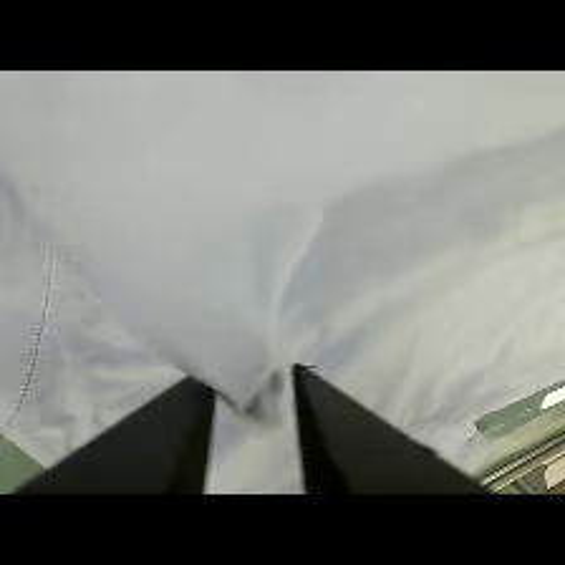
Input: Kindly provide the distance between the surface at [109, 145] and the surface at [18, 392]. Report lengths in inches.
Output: 4.3 in
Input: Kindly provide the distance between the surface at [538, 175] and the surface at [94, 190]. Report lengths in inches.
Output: 9.4 in
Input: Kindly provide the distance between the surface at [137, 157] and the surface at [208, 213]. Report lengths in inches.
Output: 1.5 in
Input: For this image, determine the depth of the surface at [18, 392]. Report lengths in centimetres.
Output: 24.3 cm
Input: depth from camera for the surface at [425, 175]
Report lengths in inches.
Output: 11.2 in
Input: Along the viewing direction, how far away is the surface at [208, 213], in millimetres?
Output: 238 mm
